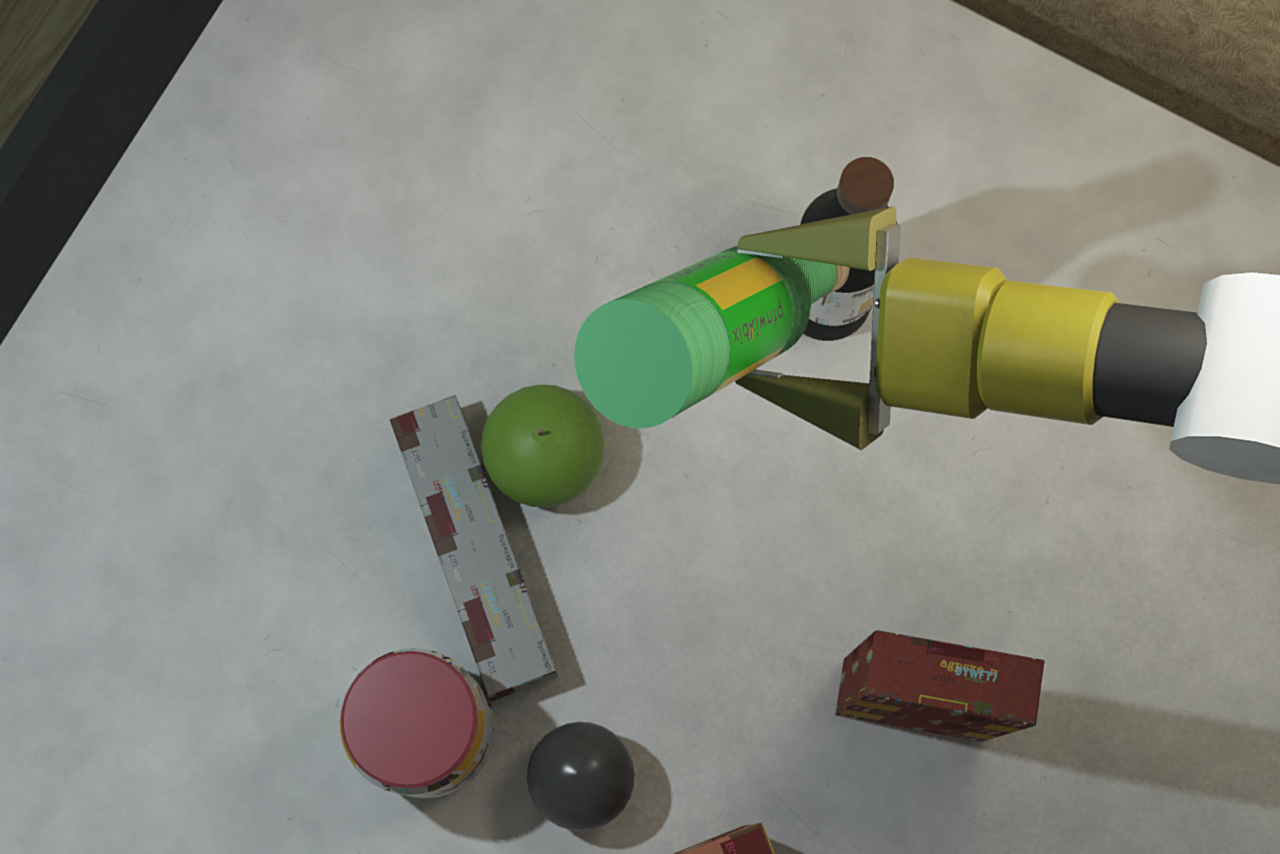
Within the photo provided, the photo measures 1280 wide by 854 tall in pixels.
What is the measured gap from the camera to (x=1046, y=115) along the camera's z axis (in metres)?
1.322

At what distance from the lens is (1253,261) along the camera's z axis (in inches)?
51.20

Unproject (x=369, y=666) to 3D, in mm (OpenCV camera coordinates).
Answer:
(-158, 140, 1132)

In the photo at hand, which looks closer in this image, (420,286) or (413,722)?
(413,722)

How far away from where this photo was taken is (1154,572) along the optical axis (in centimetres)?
125.6

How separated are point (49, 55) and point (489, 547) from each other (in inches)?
43.12

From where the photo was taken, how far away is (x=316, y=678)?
124.1 cm

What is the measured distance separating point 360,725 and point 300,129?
1.409ft

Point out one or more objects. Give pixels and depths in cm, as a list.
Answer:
- jar (417, 724): 112.4 cm
- box (939, 687): 106.9 cm

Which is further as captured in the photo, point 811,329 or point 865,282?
point 811,329

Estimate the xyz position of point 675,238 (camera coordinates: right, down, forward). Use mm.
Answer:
(24, -127, 1303)

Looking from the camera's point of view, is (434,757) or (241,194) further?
(241,194)

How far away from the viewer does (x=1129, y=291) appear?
4.252 feet

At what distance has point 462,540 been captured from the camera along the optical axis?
1.221 m

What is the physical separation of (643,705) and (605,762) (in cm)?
7.7

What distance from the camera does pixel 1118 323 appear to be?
0.869 meters

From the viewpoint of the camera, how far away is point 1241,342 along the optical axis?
2.741ft

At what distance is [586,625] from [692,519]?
0.098 m
